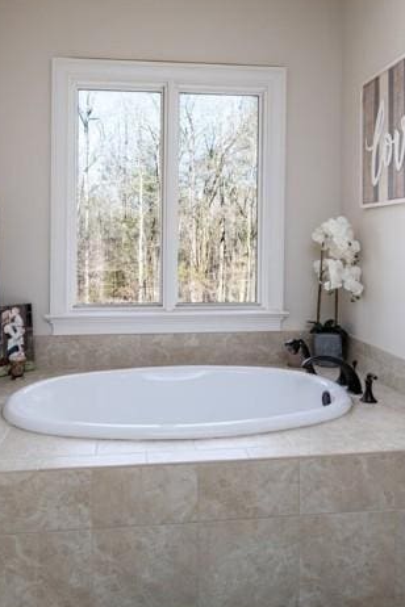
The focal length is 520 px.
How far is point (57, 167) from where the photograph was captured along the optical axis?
2.57 meters

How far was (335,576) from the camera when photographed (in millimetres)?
1798

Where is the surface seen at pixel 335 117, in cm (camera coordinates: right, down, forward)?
(73, -102, 280)

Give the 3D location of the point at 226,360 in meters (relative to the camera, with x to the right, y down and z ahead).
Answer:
(0.12, 0.29, 2.83)

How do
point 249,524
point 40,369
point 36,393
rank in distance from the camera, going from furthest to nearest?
1. point 40,369
2. point 36,393
3. point 249,524

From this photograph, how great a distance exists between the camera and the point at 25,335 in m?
2.59

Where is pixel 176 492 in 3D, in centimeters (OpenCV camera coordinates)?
(-8, 56, 167)

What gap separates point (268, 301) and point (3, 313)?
136 centimetres

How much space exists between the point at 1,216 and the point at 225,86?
52.9 inches

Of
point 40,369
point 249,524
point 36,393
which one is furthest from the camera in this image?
point 40,369

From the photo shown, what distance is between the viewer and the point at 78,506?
1.63m

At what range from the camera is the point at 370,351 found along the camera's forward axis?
2571 millimetres

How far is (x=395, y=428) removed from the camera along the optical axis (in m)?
1.96

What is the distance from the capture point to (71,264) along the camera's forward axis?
8.84ft

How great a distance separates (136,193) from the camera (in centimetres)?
273

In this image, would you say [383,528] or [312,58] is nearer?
[383,528]

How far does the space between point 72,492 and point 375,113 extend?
203 cm

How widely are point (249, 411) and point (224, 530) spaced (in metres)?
0.97

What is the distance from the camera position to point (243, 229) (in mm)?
2865

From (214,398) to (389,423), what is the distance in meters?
0.89

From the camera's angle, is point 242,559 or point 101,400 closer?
point 242,559

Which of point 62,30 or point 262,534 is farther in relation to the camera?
point 62,30

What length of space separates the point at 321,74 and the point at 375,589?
2331 millimetres
